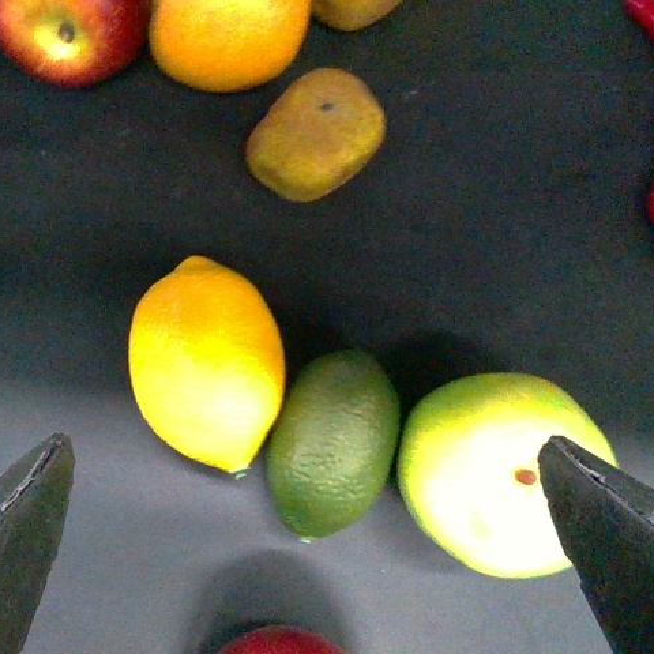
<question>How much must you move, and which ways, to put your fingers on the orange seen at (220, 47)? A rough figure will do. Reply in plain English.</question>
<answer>My fingers reach the orange seen at (220, 47) once I move 27 millimetres to the left, 59 millimetres up and 214 millimetres forward.</answer>
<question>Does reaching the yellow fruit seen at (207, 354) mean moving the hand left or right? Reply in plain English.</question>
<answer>The lateral correction needed for the yellow fruit seen at (207, 354) is to the left.</answer>
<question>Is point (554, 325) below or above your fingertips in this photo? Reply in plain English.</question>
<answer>In the photo, point (554, 325) is above the fingertips.</answer>
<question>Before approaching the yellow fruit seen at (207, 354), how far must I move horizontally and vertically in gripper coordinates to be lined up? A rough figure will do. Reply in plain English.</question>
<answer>The sideways and vertical offset from the gripper's axis to the yellow fruit seen at (207, 354) is 27 millimetres to the left and 40 millimetres down.</answer>
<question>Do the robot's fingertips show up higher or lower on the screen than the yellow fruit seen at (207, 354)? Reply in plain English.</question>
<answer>The robot's fingertips are lower in the photo.</answer>
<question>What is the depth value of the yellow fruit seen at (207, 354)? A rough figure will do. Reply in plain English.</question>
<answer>The camera sees the yellow fruit seen at (207, 354) at a depth of 204 millimetres.</answer>
